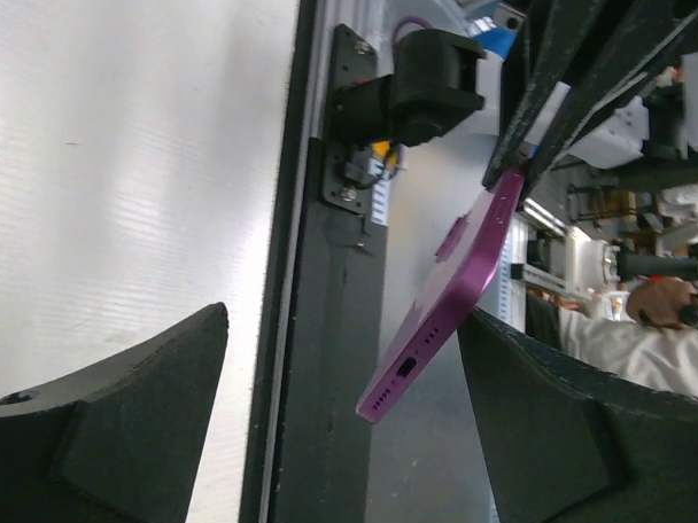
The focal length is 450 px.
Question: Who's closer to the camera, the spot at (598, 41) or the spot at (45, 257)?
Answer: The spot at (598, 41).

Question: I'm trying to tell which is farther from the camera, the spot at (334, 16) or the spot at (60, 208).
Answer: The spot at (334, 16).

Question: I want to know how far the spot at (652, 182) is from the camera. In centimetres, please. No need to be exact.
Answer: 45 centimeters.

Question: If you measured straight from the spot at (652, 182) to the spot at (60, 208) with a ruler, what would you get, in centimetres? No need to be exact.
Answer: 52 centimeters.

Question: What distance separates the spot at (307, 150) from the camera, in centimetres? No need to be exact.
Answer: 45 centimeters.

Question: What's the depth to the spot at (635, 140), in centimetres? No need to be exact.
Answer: 44 centimeters.

